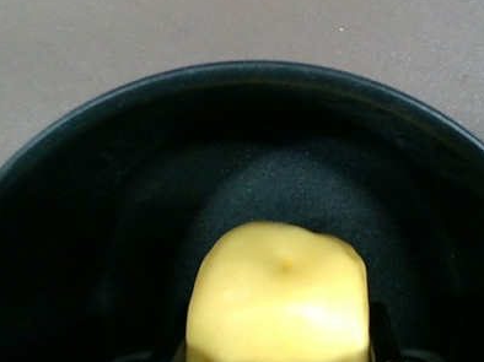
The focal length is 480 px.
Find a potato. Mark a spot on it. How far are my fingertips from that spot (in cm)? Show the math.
Where the fingertips would meet: pixel (283, 324), depth ≈ 16.4 cm
Potato: pixel (278, 320), depth ≈ 12.7 cm
Ahead = object depth − fingertip depth = 12.7 − 16.4 = -3.7 cm
Right of the fingertips ≈ 0.1 cm
Down from the fingertips ≈ -1.4 cm
Total distance = √(ahead² + right² + down²) = √((-3.7)² + 0.1² + (-1.4)²) = 4.0 cm
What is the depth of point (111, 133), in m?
0.125
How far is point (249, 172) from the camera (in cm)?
18.9
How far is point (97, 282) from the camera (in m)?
0.183
